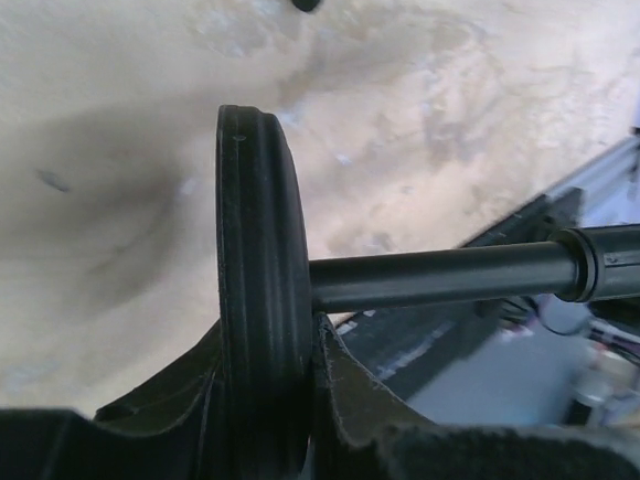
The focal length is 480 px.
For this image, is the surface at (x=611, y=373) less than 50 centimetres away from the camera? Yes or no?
No.

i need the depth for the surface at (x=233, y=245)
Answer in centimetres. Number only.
9.5

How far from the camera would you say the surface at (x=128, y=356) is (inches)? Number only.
8.4

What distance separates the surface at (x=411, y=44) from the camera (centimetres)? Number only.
27.7

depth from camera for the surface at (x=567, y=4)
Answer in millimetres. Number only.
393

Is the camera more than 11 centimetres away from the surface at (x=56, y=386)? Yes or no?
Yes.

